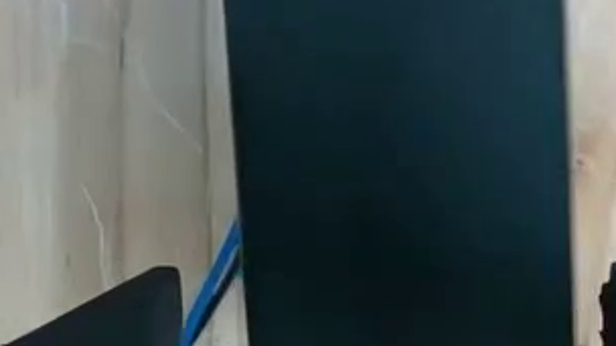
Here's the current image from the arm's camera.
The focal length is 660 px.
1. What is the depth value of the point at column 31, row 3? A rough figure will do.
14 cm
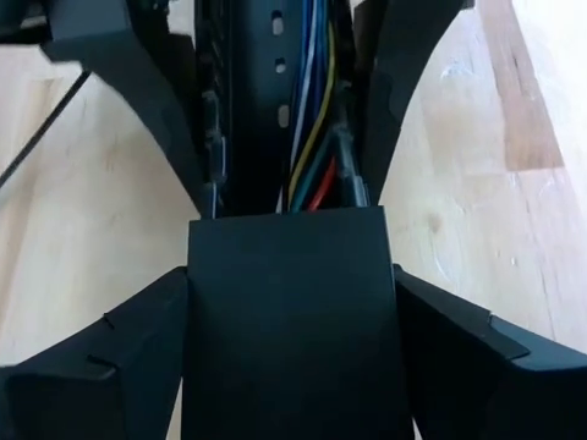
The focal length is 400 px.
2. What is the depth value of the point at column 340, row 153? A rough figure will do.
11 cm
